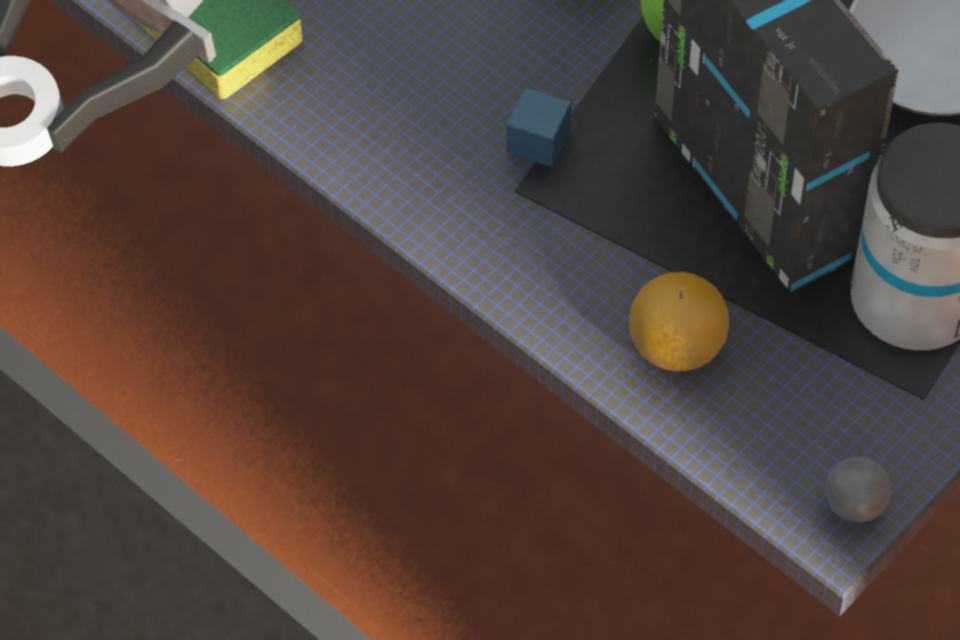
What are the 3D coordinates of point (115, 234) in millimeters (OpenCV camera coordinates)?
(-349, -82, 2901)

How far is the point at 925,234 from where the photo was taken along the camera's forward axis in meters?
1.84

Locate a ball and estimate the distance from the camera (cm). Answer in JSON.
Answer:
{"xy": [858, 489], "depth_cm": 186.4}

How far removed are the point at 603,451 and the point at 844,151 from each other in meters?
0.94

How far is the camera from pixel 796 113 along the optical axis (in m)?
1.84

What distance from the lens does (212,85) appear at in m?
2.06

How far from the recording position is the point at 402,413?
9.174 ft

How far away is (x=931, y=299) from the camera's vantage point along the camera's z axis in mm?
1899

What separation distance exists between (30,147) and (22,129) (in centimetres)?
1.0

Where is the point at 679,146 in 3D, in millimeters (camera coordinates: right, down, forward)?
(134, -117, 2038)

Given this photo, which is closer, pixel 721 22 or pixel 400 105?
pixel 721 22

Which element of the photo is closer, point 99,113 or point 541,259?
point 99,113

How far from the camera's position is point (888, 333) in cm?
194.6

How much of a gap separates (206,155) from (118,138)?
8.9 centimetres

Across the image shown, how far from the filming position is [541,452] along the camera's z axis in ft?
9.10

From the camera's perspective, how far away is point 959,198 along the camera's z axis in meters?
1.84

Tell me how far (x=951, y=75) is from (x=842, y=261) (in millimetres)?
173

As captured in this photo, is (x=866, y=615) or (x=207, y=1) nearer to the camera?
(x=207, y=1)
